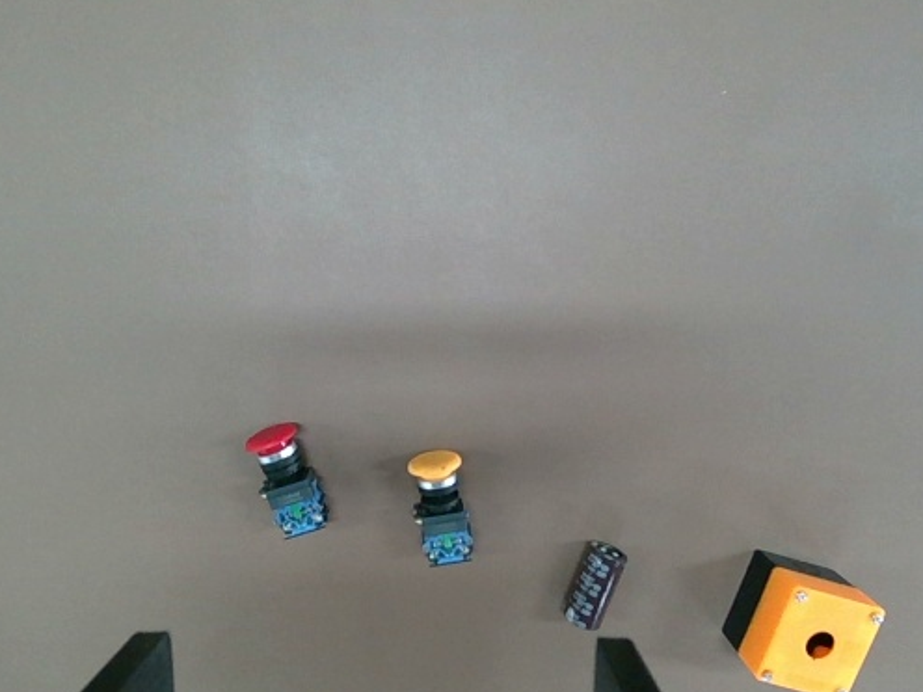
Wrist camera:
axial distance tip to the red button: 34.8 cm.
sideways alignment to the red button: 10.2 cm left.
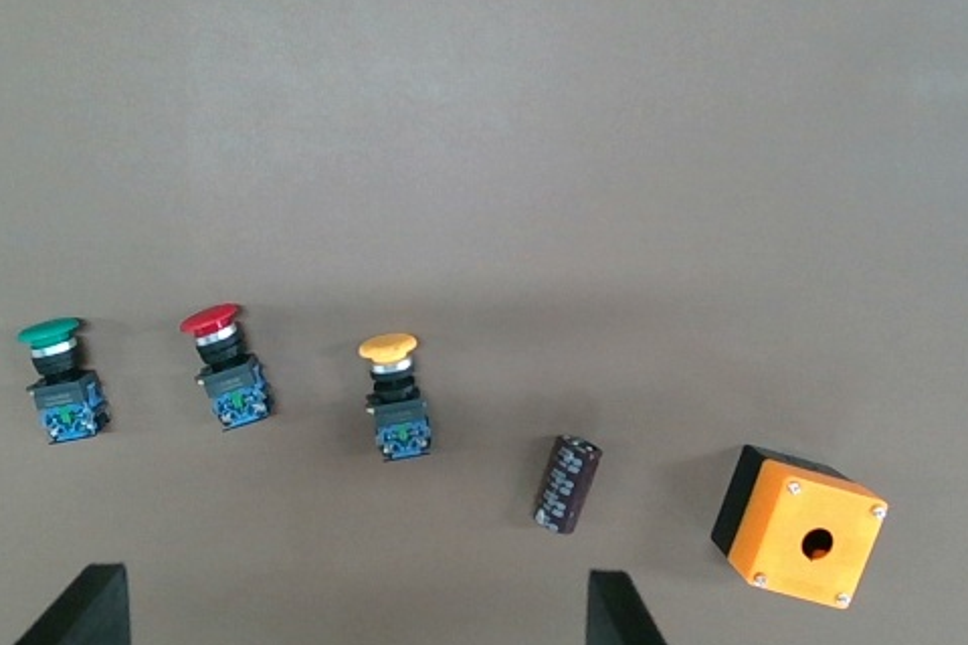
axial distance tip to the red button: 34.3 cm.
sideways alignment to the red button: 11.7 cm left.
